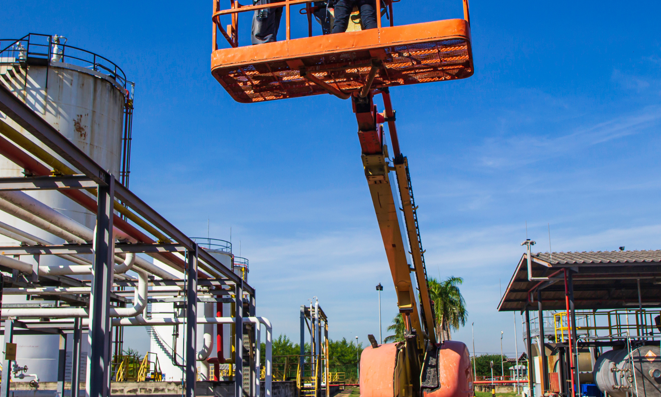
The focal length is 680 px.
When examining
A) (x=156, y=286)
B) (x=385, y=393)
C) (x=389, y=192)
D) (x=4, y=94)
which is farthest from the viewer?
(x=156, y=286)

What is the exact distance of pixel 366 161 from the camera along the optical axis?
8.74m

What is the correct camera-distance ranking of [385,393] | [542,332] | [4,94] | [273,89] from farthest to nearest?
[542,332], [385,393], [273,89], [4,94]

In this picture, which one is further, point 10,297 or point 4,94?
point 10,297

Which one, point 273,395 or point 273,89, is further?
point 273,395

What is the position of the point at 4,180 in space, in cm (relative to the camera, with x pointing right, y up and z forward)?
(-402, 22, 833)

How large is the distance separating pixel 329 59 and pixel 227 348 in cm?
2326

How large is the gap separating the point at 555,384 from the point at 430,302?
43.2 feet

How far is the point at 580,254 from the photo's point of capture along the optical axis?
841 inches

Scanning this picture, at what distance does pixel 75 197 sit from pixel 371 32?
214 inches

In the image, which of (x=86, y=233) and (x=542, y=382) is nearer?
(x=86, y=233)

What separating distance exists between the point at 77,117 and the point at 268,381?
10517 mm

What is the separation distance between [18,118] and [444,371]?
298 inches

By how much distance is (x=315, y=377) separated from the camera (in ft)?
112

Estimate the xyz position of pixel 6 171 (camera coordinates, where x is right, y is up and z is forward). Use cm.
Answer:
(-970, 82, 2021)

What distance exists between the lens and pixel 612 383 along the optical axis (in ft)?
63.1

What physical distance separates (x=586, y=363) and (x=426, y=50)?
1966 cm

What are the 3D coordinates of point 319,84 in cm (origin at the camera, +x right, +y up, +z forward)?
(-12, 125, 749)

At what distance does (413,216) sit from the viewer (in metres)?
10.6

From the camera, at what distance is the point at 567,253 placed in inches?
840

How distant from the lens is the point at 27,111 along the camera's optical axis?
7035mm

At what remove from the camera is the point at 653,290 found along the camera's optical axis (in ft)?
78.8

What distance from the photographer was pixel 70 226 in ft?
36.7
